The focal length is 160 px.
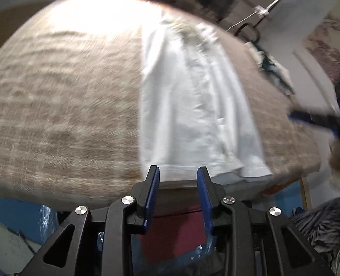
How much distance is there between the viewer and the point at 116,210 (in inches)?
2.76

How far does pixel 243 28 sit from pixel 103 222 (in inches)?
73.60

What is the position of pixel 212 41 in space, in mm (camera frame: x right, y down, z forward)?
(130, -302, 409)

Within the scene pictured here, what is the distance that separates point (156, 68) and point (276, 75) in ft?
1.744

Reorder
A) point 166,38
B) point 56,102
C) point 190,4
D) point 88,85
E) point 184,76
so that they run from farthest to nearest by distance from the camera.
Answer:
point 190,4 → point 166,38 → point 184,76 → point 88,85 → point 56,102

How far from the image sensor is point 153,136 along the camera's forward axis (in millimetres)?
186

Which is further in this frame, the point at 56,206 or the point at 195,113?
the point at 195,113

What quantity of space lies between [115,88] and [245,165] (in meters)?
0.224

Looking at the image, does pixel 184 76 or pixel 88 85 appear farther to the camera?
pixel 184 76

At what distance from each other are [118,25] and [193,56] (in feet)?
0.620

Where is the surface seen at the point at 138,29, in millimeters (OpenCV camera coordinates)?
(-75, -243, 290)

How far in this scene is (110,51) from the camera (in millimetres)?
228

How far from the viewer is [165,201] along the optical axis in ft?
0.546

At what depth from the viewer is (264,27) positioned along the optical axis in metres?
1.222

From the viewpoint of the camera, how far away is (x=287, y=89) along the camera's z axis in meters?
0.529

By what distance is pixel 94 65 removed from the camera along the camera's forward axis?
205 mm

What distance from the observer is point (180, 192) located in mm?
173

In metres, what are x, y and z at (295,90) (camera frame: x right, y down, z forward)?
(1.068, -0.402, 0.978)

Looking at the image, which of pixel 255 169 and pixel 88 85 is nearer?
pixel 88 85

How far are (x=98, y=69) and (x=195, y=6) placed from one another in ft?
4.577

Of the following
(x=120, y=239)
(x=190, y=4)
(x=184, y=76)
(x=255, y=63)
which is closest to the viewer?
(x=120, y=239)

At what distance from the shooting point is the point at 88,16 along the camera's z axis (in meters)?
0.265

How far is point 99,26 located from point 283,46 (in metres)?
1.626
